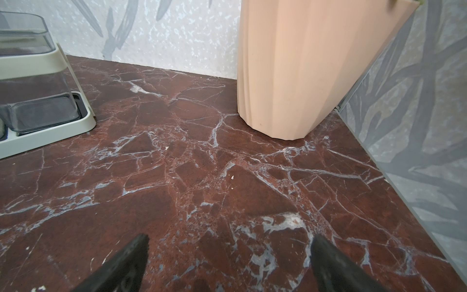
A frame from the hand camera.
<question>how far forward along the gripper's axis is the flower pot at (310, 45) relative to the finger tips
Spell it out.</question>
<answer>Five inches</answer>
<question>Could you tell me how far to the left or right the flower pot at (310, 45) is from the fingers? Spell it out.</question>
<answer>Right: three inches</answer>
